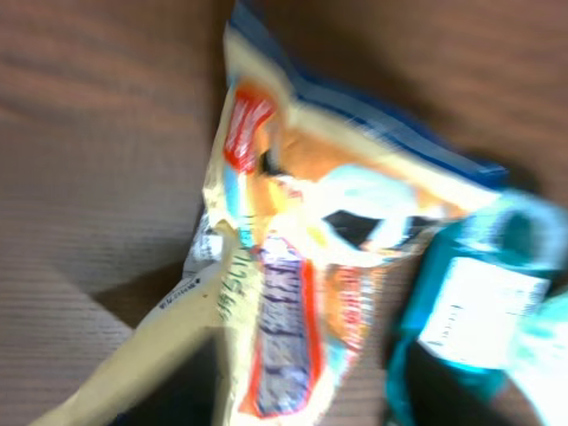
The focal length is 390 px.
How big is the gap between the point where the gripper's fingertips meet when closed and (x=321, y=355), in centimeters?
7.9

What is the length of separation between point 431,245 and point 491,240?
3.0 cm

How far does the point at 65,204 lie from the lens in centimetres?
18.2

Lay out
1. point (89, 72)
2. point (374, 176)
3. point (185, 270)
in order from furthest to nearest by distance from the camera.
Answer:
point (185, 270) → point (89, 72) → point (374, 176)

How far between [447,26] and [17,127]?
204 millimetres

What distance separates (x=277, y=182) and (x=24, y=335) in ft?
0.489

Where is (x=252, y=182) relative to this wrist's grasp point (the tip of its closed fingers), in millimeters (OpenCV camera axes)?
(-17, -45, 54)

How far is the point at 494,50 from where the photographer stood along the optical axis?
0.629ft

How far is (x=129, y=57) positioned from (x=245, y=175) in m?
0.078

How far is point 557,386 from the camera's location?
0.753 feet

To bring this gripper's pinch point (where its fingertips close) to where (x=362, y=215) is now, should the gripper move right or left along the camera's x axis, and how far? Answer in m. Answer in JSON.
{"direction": "right", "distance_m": 0.027}

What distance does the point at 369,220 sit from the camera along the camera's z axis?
156mm

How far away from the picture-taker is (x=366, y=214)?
15.4 cm

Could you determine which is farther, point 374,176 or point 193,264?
point 193,264

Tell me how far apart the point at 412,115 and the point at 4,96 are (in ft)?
0.610

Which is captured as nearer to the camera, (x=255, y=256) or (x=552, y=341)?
(x=255, y=256)

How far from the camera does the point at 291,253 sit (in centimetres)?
16.7

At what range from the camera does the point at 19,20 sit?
0.162 meters

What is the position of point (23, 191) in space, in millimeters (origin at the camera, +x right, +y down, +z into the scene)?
(-116, -10, 178)

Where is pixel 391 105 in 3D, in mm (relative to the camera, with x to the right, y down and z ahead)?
(55, -54, 192)

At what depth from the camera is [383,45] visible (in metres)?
0.184

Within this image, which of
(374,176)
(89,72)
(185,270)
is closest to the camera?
(374,176)

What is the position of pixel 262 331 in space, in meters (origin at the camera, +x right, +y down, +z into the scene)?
(-0.009, 0.050, 0.161)

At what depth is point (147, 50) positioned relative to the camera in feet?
0.559

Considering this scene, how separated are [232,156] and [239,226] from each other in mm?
28

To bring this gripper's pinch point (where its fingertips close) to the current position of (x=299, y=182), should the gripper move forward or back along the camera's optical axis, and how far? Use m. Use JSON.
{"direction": "forward", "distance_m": 0.053}

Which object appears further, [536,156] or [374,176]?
[536,156]
